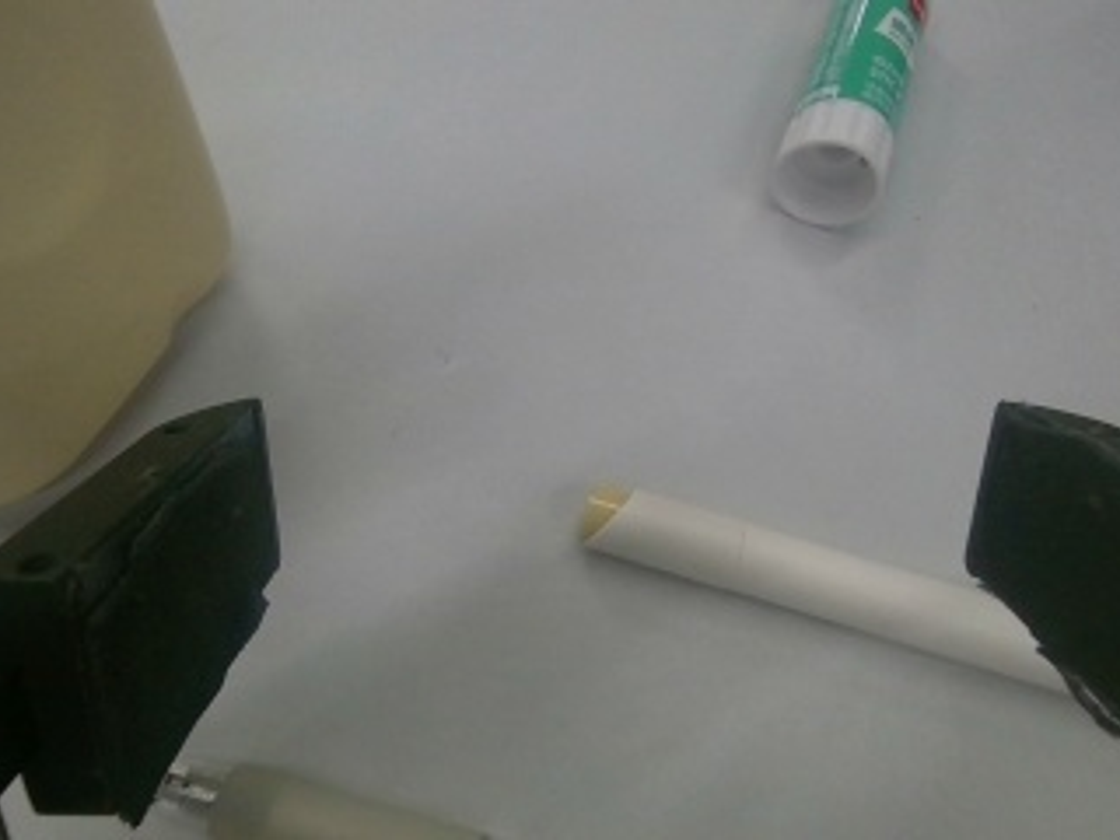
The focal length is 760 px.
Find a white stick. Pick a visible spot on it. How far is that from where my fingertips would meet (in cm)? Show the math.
Where the fingertips would meet: at (610, 433), depth ≈ 11.2 cm
White stick: at (817, 575), depth ≈ 13.4 cm
Forward = object depth - fingertip depth = 13.4 - 11.2 = 2.2 cm
Right of the fingertips ≈ 3.9 cm
Down from the fingertips ≈ 2.6 cm
Total distance = √(forward² + right² + down²) = √(2.2² + 3.9² + 2.6²) = 5.2 cm
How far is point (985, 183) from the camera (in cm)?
19.9
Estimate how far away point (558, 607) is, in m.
0.136
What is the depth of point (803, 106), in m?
0.178
